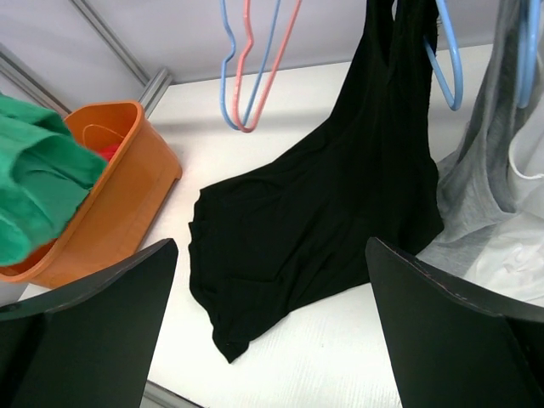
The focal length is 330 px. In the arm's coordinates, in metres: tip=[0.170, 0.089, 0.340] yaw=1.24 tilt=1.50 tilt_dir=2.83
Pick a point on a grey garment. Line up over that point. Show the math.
Grey garment: pixel (474, 200)
Going straight down, the gripper lands at: (375, 369)
Offset right in the image ≈ 0.136 m
Offset up in the image ≈ 0.119 m
Image right, in the arm's axes = (cos(yaw), sin(yaw)) = (cos(1.24), sin(1.24)) = (0.325, 0.946)
Image up, in the arm's axes = (-sin(yaw), cos(yaw)) = (-0.946, 0.325)
Move = offset right × image right + offset up × image up = 0.136 × (0.325, 0.946) + 0.119 × (-0.946, 0.325) = (-0.068, 0.167) m
New position = tip + move = (0.170, 0.089) + (-0.068, 0.167) = (0.102, 0.256) m
Length of the move = √((-0.068)² + 0.167²) = 0.180 m
Lined up before the move (within 0.02 m)? 0.180 ≥ 0.02, so no
